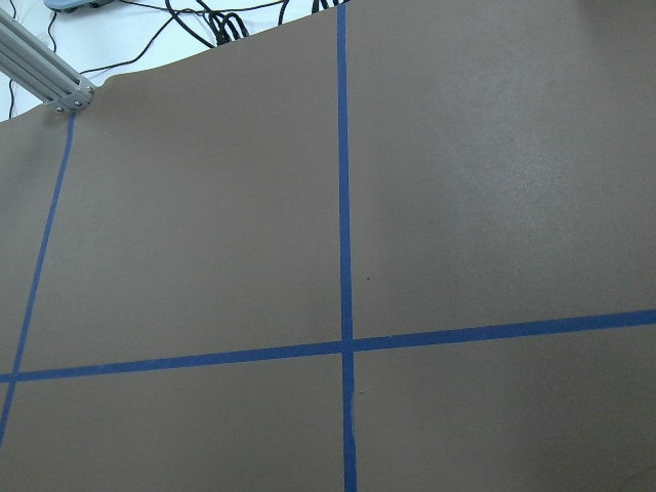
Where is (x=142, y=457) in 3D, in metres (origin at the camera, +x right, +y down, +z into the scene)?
(-0.168, 0.194, 0.429)

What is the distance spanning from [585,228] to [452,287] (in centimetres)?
11.0

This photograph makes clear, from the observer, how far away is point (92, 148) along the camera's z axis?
62.6 cm

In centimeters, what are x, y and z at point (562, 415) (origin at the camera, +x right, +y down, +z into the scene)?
(16.0, 11.7, 32.3)

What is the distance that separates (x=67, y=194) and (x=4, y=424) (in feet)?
0.917

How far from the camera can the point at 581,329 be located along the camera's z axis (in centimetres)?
33.8

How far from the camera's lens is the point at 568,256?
0.359 metres

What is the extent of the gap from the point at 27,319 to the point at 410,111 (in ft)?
1.616

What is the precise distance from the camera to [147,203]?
0.549m

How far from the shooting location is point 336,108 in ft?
1.634

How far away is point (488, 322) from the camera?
36.3cm

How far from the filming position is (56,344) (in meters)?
0.519

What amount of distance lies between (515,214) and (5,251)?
2.021ft

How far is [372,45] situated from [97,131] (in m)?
0.384

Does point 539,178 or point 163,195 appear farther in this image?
point 163,195

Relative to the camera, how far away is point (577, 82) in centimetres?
40.9

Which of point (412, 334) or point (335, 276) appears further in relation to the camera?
point (335, 276)

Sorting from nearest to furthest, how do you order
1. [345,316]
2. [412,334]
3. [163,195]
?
[412,334] → [345,316] → [163,195]

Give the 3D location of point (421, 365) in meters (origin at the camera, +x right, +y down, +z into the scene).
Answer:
(0.073, 0.095, 0.369)

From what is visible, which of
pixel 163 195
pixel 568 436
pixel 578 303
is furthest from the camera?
pixel 163 195

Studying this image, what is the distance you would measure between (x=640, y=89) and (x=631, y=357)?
220 millimetres

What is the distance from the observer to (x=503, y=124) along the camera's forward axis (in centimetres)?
42.0

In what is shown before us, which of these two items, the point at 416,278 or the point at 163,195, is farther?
the point at 163,195
